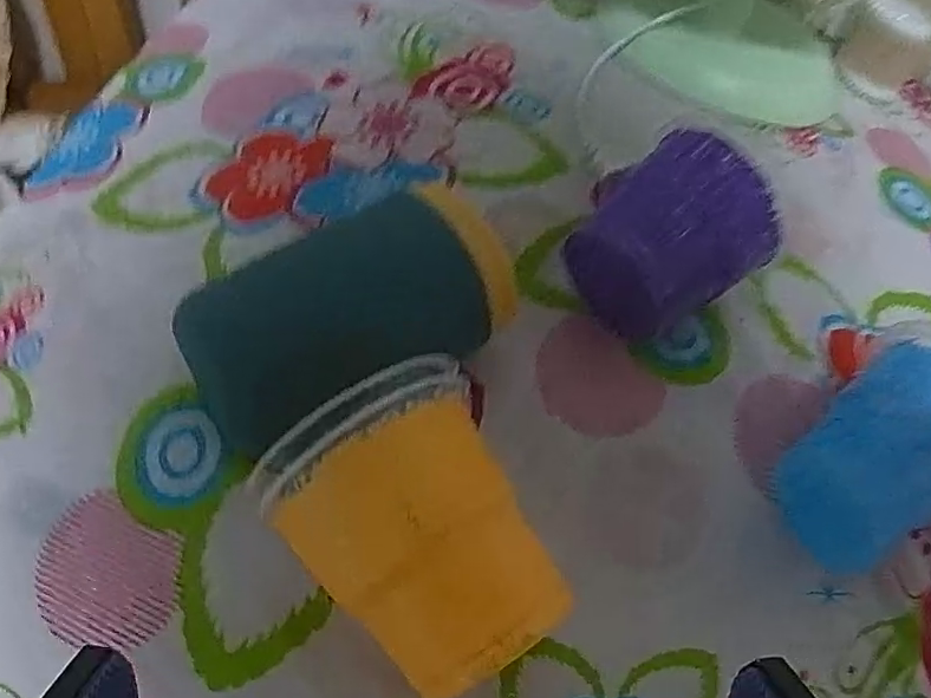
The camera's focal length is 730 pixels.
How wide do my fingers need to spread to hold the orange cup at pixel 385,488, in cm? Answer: 5.8 centimeters
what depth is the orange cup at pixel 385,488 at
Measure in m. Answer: 0.184 meters
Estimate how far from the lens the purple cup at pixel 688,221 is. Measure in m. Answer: 0.247 meters
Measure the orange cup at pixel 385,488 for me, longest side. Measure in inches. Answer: 3.3 inches
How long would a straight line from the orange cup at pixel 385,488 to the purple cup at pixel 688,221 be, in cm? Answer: 15.5 centimeters
